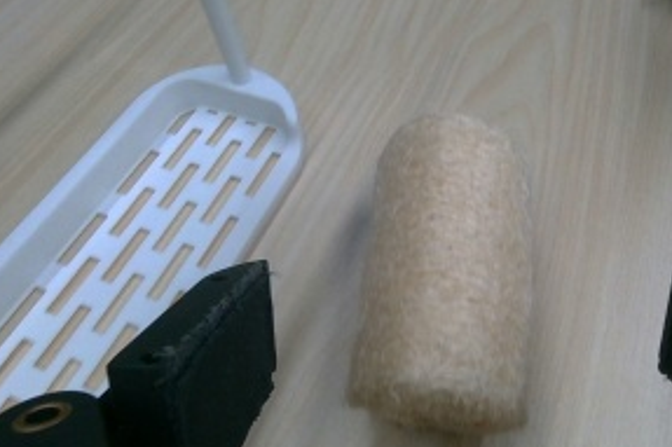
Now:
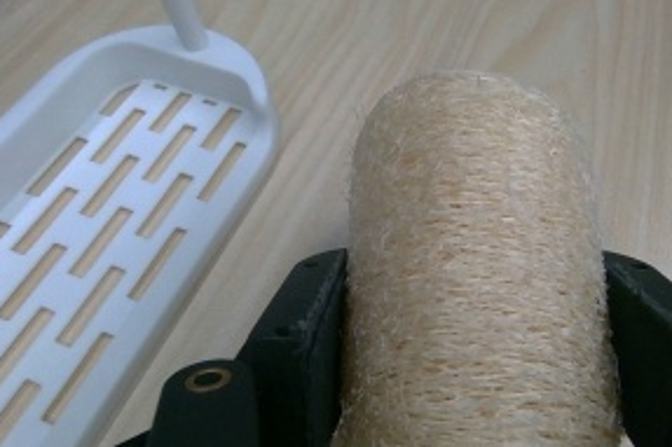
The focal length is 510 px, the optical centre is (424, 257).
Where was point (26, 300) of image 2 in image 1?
[123, 269]
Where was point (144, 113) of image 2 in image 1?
[200, 132]
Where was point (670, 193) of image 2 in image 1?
[606, 186]
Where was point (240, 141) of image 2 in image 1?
[275, 152]
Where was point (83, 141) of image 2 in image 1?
[155, 153]
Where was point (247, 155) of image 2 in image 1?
[281, 162]
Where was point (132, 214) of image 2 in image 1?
[196, 206]
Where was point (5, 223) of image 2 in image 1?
[103, 214]
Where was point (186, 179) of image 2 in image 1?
[235, 180]
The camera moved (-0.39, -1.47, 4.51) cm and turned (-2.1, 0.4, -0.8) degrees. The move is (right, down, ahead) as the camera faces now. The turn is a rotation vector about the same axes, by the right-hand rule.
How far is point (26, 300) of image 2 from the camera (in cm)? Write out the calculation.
Same point in image 1: (123, 269)
Lens distortion: small
Corrected for the turn = (123, 269) rotated by (2.1, -0.4, 0.8) degrees = (118, 246)
Shift in x = 118 − 26 = 92 px
Pixels from centre = 118 − 424 = -306 px
Depth = (focal length × move right − pixels from centre × move ahead) / shift = (510 × (-0.39) − (-306) × 4.51) / 92 = (-198.9 − (-1380.06)) / 92 = 1181.16 / 92 = 12.8 cm
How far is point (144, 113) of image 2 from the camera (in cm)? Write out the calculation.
Same point in image 1: (200, 132)
Lens distortion: small
Corrected for the turn = (200, 132) rotated by (2.1, -0.4, 0.8) degrees = (195, 108)
Shift in x = 195 − 144 = 51 px
Pixels from centre = 195 − 424 = -229 px
Depth = (focal length × move right − pixels from centre × move ahead) / shift = (510 × (-0.39) − (-229) × 4.51) / 51 = (-198.9 − (-1032.79)) / 51 = 833.89 / 51 = 16.4 cm
